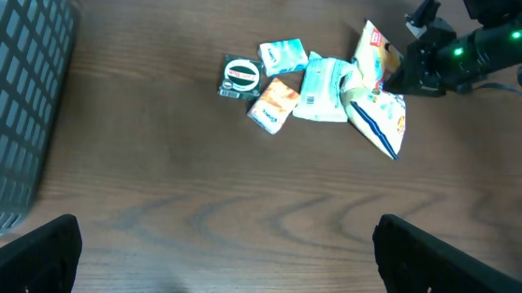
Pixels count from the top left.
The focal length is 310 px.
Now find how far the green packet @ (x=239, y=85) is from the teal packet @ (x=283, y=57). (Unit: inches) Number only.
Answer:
3.5
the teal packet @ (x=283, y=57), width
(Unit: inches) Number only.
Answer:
2.9
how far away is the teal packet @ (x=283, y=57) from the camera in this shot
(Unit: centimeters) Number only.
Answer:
49.5
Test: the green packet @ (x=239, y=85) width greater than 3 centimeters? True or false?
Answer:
True
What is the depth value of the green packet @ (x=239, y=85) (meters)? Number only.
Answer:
0.474
